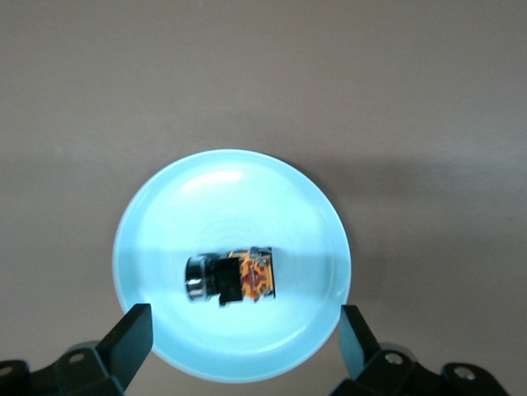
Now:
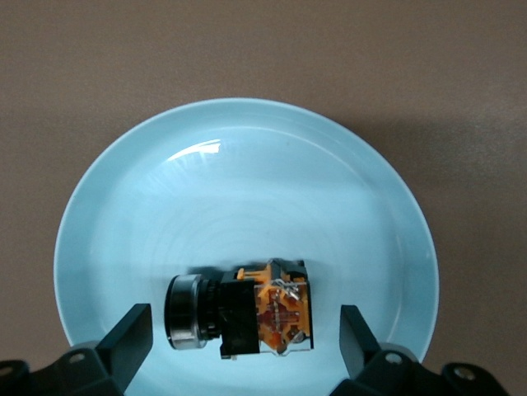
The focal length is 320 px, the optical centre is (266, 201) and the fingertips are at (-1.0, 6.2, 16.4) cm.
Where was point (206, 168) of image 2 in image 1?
[210, 190]
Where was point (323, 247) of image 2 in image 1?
[283, 239]
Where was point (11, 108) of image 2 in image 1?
[86, 154]
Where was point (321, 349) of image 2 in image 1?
[281, 298]
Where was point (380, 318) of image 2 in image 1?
[320, 281]
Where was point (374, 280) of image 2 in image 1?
[315, 259]
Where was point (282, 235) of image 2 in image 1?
[257, 231]
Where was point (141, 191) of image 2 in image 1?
[169, 205]
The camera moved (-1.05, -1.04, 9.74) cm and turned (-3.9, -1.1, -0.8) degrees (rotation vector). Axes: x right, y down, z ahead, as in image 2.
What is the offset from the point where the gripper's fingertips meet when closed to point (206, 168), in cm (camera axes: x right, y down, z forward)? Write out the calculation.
Same point in image 1: (210, 190)
Lens distortion: small
Without the rotation = (210, 190) rotated by (3.9, 1.1, 0.8) degrees = (216, 167)
Disparity in x = 216 - 206 = 10 px
Pixels from centre = 216 - 266 = -50 px
Depth = (focal length * move right - pixels from centre * move ahead) / disparity = (320 * (-1.05) - (-50) * 9.74) / 10 = (-336 - (-487)) / 10 = 151 / 10 = 15.1 cm
Right of the camera = (x - centre x) * depth / focal length = (206 - 266) * 15.1 / 320 = -2.8 cm
Down from the camera = (y - centre y) * depth / focal length = (168 - 201) * 15.1 / 320 = -1.6 cm
Offset = (right, down, depth) - fingertips = (-2.8, -1.6, 15.1) - (-1.0, 6.2, 16.4) = (-1.8, -7.8, -1.3) cm
Between the fingers? no
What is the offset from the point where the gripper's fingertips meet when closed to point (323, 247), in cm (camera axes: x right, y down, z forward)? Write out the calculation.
Same point in image 1: (283, 239)
Lens distortion: small
Without the rotation = (283, 239) rotated by (3.9, 1.1, 0.8) degrees = (289, 217)
Disparity in x = 289 - 323 = -34 px
Pixels from centre = 289 - 266 = 23 px
Depth = (focal length * move right - pixels from centre * move ahead) / disparity = (320 * (-1.05) - 23 * 9.74) / (-34) = (-336 - 224.02) / (-34) = -560.02 / (-34) = 16.5 cm
Right of the camera = (x - centre x) * depth / focal length = (323 - 266) * 16.5 / 320 = 2.9 cm
Down from the camera = (y - centre y) * depth / focal length = (247 - 201) * 16.5 / 320 = 2.4 cm
Offset = (right, down, depth) - fingertips = (2.9, 2.4, 16.5) - (-1.0, 6.2, 16.4) = (3.9, -3.8, 0.1) cm
Between the fingers? no
